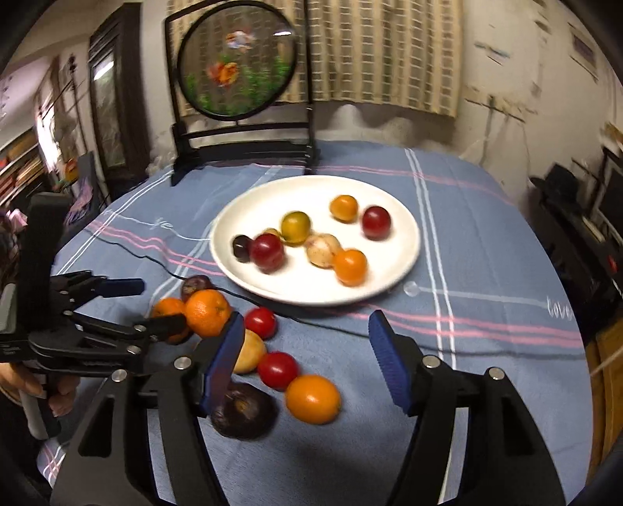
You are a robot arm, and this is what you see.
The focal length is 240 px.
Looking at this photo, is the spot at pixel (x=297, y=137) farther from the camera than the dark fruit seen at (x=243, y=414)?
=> Yes.
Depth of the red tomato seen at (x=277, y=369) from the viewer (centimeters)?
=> Its depth is about 16.2 centimeters.
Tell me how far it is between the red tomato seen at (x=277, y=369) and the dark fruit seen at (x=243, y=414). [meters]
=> About 0.044 meters apart.
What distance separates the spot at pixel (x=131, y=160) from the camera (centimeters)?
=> I'd say 117.0 centimeters.
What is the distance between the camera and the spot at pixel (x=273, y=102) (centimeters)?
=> Around 42.3 centimeters.
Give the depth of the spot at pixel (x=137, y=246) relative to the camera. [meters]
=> Its depth is about 0.320 meters.
